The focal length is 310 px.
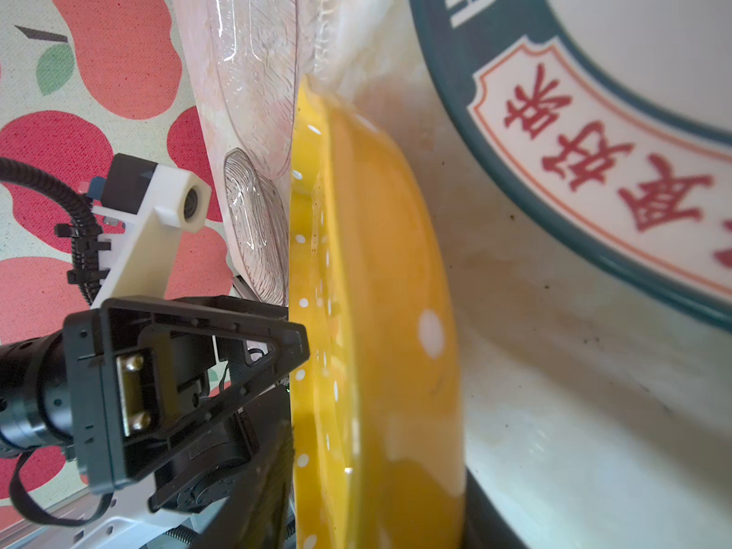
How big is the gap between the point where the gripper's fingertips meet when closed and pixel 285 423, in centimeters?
2.1

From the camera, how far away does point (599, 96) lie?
66mm

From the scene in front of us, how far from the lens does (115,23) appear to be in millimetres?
394

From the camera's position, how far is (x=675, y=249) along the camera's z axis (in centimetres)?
5.9

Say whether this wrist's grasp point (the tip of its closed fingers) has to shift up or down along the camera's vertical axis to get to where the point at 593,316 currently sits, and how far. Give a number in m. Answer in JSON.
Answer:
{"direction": "up", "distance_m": 0.036}

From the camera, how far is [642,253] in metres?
0.062

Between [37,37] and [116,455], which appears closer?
[116,455]

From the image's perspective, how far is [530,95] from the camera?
0.240 feet

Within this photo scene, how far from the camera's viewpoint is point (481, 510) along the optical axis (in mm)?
64

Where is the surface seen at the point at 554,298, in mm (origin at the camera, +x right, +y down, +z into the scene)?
(56, 6, 94)

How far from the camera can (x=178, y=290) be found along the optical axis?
54.9 cm

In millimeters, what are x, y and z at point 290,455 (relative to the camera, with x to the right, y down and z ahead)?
(-23, 51, 94)

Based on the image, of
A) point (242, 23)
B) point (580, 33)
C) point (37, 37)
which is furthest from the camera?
point (37, 37)

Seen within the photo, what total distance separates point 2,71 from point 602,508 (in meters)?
0.649

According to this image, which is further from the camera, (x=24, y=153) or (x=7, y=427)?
(x=24, y=153)

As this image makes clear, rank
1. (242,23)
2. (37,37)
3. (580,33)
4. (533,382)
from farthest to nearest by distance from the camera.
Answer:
(37,37), (242,23), (533,382), (580,33)

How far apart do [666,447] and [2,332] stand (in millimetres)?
686

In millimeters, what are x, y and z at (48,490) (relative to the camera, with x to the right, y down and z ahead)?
(-545, 344, 518)

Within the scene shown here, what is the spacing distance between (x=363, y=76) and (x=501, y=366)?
0.124 metres

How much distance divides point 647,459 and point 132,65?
62.2cm

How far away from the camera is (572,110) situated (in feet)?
0.226

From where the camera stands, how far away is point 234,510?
0.204 ft

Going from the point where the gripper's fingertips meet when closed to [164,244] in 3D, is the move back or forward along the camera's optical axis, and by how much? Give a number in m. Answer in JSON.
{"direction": "forward", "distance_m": 0.083}

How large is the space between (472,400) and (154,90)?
0.570m

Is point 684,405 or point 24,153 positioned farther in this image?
point 24,153

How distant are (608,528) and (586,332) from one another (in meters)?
0.062

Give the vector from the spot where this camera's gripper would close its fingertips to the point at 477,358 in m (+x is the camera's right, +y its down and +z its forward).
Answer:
(0.049, -0.015, 0.030)
